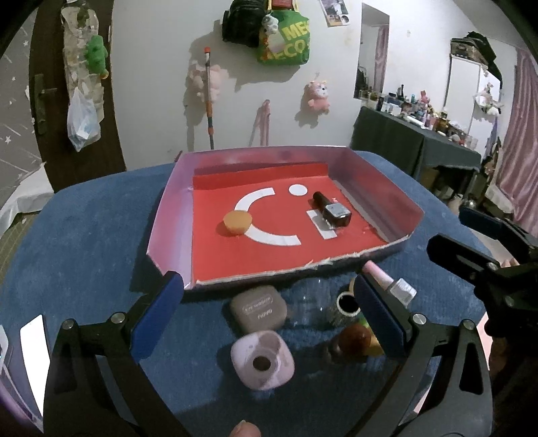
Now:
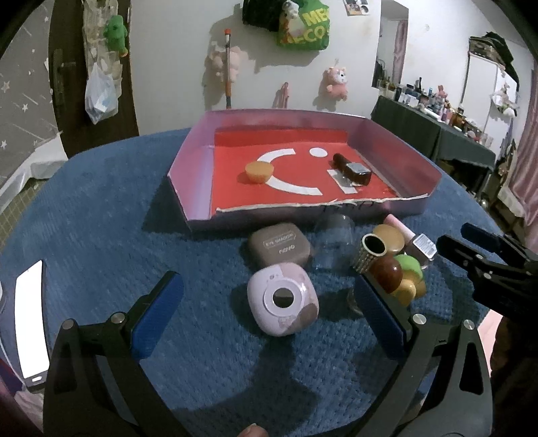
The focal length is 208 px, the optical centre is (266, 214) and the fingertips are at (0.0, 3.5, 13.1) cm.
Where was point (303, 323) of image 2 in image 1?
[280, 381]
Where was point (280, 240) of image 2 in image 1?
[258, 305]
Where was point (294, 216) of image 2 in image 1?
[271, 280]
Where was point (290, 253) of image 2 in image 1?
[267, 318]
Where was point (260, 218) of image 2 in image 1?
[239, 283]
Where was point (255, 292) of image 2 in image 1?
[237, 358]
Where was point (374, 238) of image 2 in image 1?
[348, 297]
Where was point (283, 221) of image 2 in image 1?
[261, 284]
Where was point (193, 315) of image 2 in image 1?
[186, 373]
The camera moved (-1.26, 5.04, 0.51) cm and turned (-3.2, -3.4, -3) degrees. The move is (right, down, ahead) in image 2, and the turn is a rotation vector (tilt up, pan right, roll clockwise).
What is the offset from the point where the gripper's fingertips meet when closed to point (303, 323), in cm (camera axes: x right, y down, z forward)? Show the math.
Match in image 1: (280, 381)
Lens distortion: too large to triangulate
Depth ≈ 12.2 cm
Right of the camera ≈ 2.4 cm
Down from the camera ≈ 7.2 cm
Offset = (right, down, depth) − fingertips = (2.4, 7.2, 12.2) − (0.0, 3.5, 13.1) = (2.4, 3.7, -0.9) cm
Between the fingers? no
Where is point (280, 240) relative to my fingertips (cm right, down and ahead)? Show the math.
Match in image 1: (258, 305)
Lens distortion: too large to triangulate
Depth ≈ 17.6 cm
Right of the camera = (x − centre x) × depth / focal length = (280 − 266) × 17.6 / 208 = 1.2 cm
Down from the camera = (y − centre y) × depth / focal length = (240 − 214) × 17.6 / 208 = 2.2 cm
Offset = (right, down, depth) − fingertips = (1.2, 2.2, 17.6) − (0.0, 3.5, 13.1) = (1.2, -1.3, 4.5) cm
Between the fingers? no
